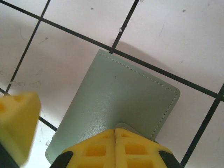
More than 16 centimeters between the camera and the card holder at pixel column 115, row 94? True or false? False.
Tell me if pixel column 135, row 117 is nearer to the camera than 18 centimeters. True or false? True.
Need depth of pixel column 69, row 11 from the camera. A rough figure will do. Tell me briefly. Roughly 15 centimeters.
What is the distance between the camera and pixel column 120, row 144? A rough figure will do. Tell me briefly. It's roughly 7 centimeters from the lens.
Not the pixel distance, the real one: how far is the card holder at pixel column 115, row 94 from pixel column 135, row 117? A rough figure will do. Tell me briefly. About 2 centimeters, straight-line.
What is the distance between the camera and pixel column 38, row 127? A rough figure will do. Tell me briefly. Roughly 15 centimeters from the viewpoint.
Estimate how far from the lens pixel column 46, row 25 is. A rough figure will do. Tell me briefly. I'd estimate 16 centimeters.
